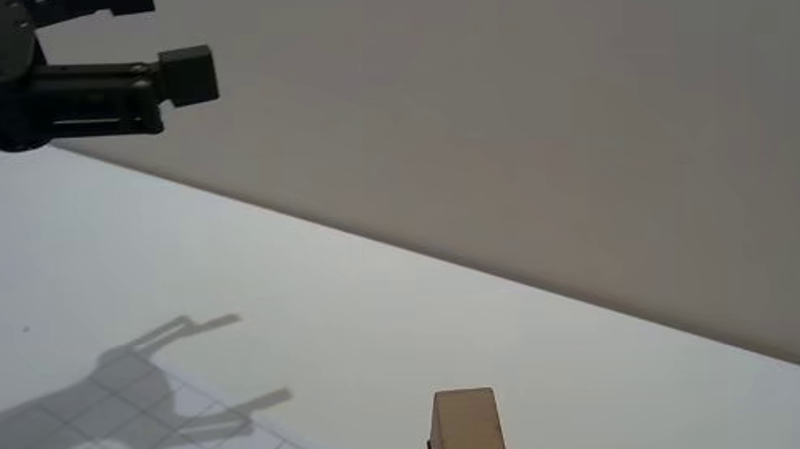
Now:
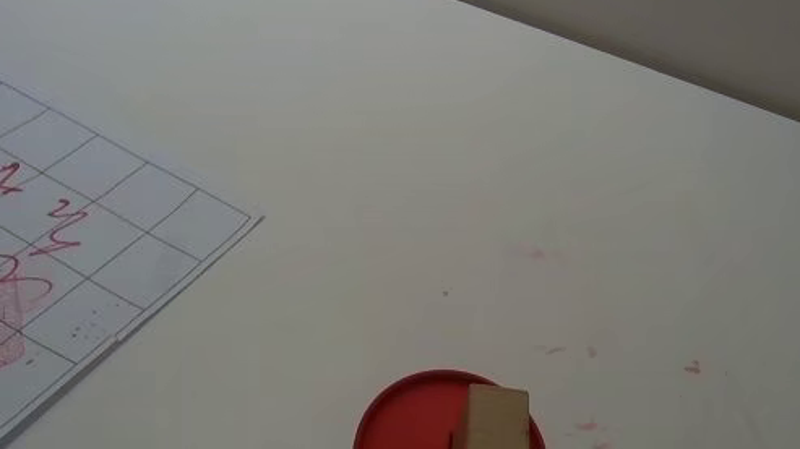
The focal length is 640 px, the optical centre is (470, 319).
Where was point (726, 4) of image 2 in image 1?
out of view
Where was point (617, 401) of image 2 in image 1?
out of view
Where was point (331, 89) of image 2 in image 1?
[590, 442]
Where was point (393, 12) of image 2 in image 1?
[633, 360]
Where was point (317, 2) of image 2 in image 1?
[568, 355]
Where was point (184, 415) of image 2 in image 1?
out of view
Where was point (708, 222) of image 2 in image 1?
out of view
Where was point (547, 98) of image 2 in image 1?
[789, 445]
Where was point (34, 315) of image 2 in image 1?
out of view
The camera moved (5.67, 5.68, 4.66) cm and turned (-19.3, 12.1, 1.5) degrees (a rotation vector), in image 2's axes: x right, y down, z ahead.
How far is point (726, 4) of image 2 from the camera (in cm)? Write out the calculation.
In image 1: out of view, so can't triangulate
Estimated depth ≈ 39.6 cm
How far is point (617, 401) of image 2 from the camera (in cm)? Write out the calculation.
In image 1: out of view, so can't triangulate
Estimated depth ≈ 25.7 cm
